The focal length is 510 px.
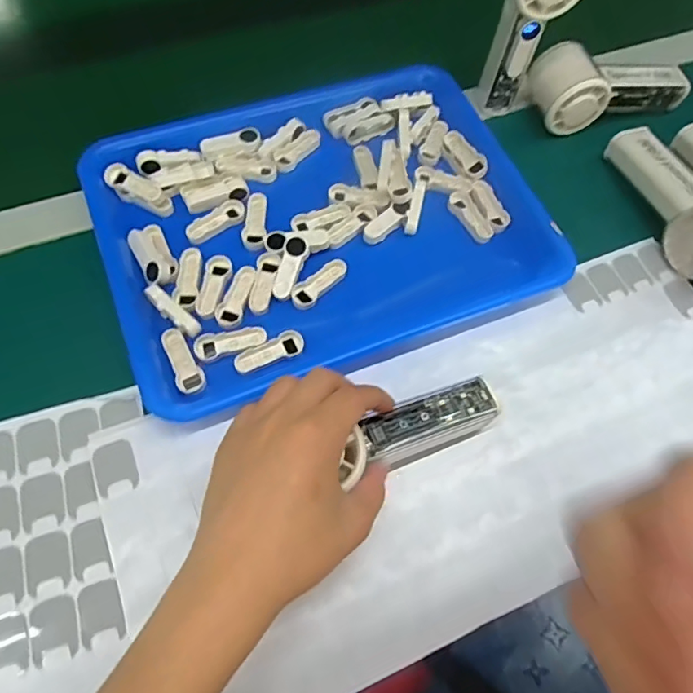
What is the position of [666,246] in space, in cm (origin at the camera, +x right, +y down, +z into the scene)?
(26.7, -8.3, 42.6)

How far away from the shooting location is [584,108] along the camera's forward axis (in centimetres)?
45.8

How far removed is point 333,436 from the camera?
9.95 inches

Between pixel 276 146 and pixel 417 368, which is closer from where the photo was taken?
pixel 417 368

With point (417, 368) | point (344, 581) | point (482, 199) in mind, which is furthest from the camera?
point (482, 199)

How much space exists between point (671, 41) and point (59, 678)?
799mm

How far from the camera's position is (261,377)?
36.3cm

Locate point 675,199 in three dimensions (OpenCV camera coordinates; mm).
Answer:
(271, -121, 420)

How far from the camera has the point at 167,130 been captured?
0.426 metres

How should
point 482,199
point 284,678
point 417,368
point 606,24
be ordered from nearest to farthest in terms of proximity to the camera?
1. point 284,678
2. point 417,368
3. point 482,199
4. point 606,24

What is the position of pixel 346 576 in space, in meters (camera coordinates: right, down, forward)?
(0.000, 0.142, 0.314)

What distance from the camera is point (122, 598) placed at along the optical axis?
11.69 inches

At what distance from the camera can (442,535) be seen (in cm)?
32.8

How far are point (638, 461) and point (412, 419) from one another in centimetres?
17.1

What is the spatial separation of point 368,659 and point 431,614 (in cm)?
4.5

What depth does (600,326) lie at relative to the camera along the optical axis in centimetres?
39.9

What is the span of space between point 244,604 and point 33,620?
6.36 inches

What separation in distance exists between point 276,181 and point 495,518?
31.3 cm

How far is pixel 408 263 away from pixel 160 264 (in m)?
0.193

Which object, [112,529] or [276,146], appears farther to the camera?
[276,146]

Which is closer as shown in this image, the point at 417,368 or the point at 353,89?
the point at 417,368

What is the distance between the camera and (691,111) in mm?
631

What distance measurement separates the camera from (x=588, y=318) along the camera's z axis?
0.402m
